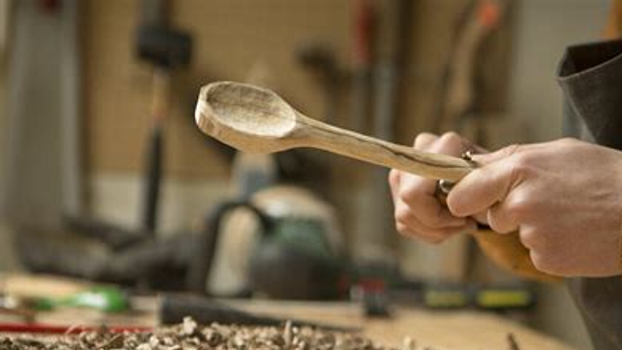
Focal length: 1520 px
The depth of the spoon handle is 44.3 in.
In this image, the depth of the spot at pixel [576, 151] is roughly 42.5 in.
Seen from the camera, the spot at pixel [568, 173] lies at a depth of 42.2 in.
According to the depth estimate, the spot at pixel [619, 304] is 49.0 in from the camera.
